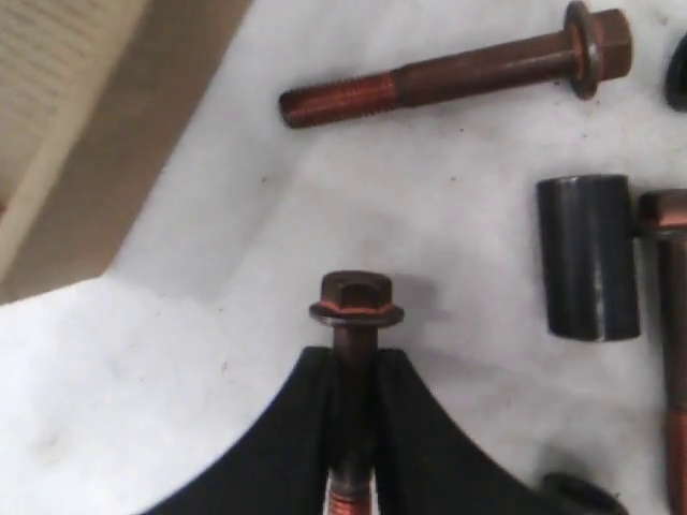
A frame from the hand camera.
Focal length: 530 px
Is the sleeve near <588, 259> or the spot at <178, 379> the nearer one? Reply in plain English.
The sleeve near <588, 259> is closer.
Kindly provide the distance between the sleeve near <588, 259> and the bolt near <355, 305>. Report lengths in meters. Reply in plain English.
Estimated: 0.048 m.
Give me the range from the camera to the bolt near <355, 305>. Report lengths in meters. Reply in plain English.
0.106 m, roughly.
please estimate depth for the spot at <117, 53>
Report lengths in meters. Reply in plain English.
I'd estimate 0.088 m.
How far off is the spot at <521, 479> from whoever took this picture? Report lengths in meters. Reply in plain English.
0.129 m, roughly.
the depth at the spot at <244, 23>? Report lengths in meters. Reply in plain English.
Roughly 0.129 m from the viewpoint.
